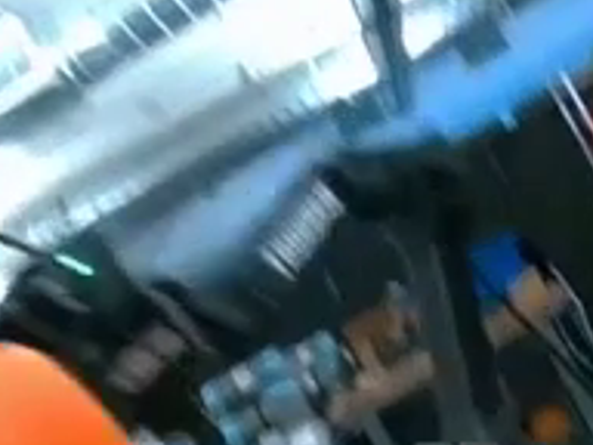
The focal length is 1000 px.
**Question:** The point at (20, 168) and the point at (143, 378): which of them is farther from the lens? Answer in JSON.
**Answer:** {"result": "point at (20, 168)"}

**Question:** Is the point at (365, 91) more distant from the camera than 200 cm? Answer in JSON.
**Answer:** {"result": true}

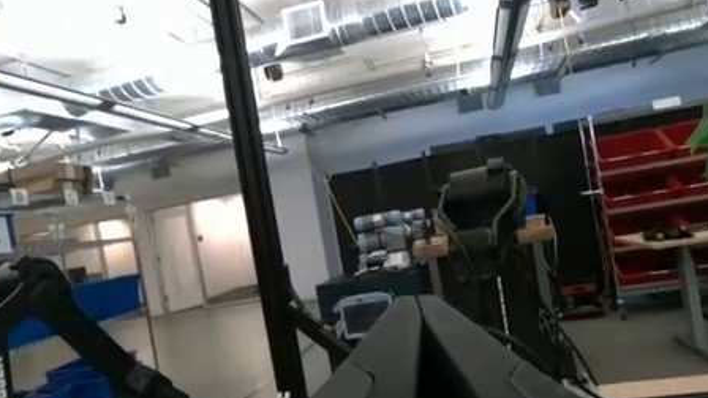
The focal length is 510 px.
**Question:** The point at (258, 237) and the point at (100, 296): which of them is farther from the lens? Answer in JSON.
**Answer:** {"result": "point at (100, 296)"}

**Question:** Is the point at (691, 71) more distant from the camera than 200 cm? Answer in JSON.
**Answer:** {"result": true}

